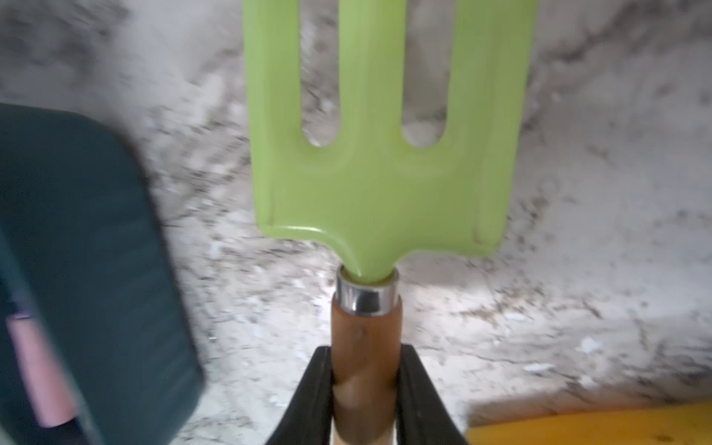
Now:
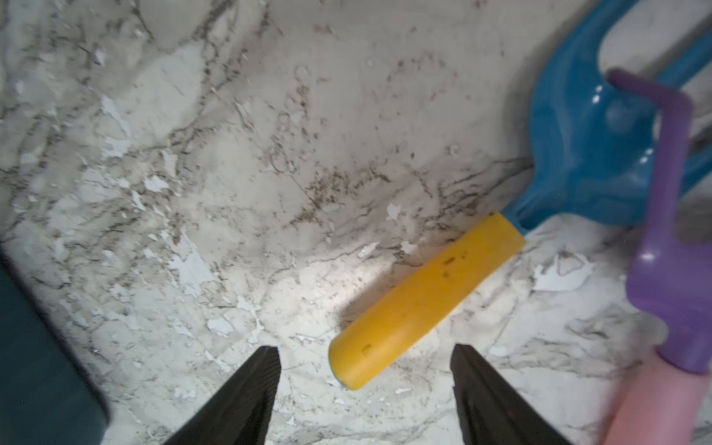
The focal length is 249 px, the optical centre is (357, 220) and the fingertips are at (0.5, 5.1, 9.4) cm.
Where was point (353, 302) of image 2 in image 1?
[494, 403]
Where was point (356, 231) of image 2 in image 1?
[533, 347]
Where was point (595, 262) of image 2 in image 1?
out of view
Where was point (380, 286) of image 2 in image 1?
[534, 403]
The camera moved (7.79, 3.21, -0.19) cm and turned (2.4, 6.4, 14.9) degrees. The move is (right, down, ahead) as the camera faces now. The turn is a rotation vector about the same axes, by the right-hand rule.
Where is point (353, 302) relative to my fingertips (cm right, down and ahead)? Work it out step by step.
In image 1: (494, 403)
Lens distortion: small
Without the rotation = (494, 403) rotated by (-2.4, -6.4, -14.9) degrees = (504, 370)
Shift in x = 504 − 353 = 151 px
Pixels from centre = 504 − 357 = 147 px
Depth = (focal length × move right − pixels from centre × move ahead) ÷ shift = (249 × 7.79 − 147 × (-0.19)) ÷ 151 = (1939.71 − (-27.93)) ÷ 151 = 1967.64 ÷ 151 = 13.0 cm
Right of the camera ≈ -0.2 cm
Down from the camera ≈ 4.0 cm
From the fingertips = (right, down, depth) − fingertips = (-0.2, 4.0, 13.0) − (0.5, 5.1, 9.4) = (-0.7, -1.1, 3.6) cm
Is that point where the fingertips would close? no
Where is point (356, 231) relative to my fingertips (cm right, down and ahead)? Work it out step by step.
In image 1: (533, 347)
Lens distortion: small
Without the rotation = (533, 347) rotated by (-2.4, -6.4, -14.9) degrees = (523, 306)
Shift in x = 523 − 356 = 167 px
Pixels from centre = 523 − 357 = 166 px
Depth = (focal length × move right − pixels from centre × move ahead) ÷ shift = (249 × 7.79 − 166 × (-0.19)) ÷ 167 = (1939.71 − (-31.54)) ÷ 167 = 1971.25 ÷ 167 = 11.8 cm
Right of the camera = (x − centre x) × depth ÷ focal length = (356 − 357) × 11.8 ÷ 249 = 0.0 cm
Down from the camera = (y − centre y) × depth ÷ focal length = (231 − 220) × 11.8 ÷ 249 = 0.5 cm
From the fingertips = (right, down, depth) − fingertips = (0.0, 0.5, 11.8) − (0.5, 5.1, 9.4) = (-0.5, -4.6, 2.4) cm
Is that point where the fingertips would close? no
